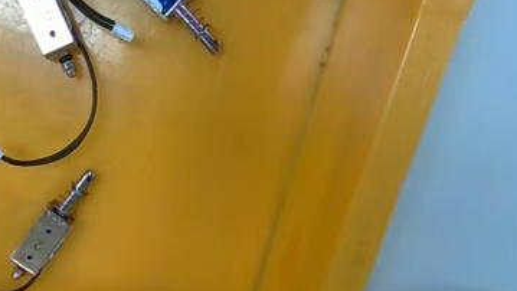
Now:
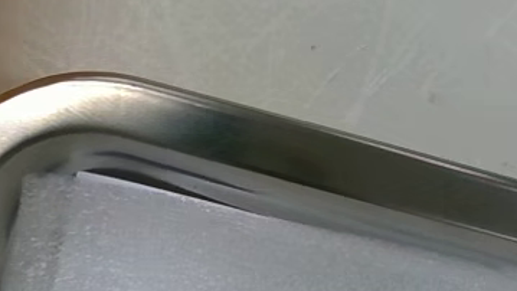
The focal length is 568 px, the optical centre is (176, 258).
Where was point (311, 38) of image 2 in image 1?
out of view
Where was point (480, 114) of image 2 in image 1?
out of view
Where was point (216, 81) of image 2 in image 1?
out of view
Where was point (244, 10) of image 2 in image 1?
out of view
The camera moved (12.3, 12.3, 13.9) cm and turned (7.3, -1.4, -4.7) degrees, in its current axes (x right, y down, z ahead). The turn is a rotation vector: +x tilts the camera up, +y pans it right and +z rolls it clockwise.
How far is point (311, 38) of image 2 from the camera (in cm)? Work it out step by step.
In image 1: out of view, so can't triangulate
Depth ≈ 13.6 cm
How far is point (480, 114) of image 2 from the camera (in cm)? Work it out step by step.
In image 1: out of view, so can't triangulate
Depth ≈ 14.0 cm
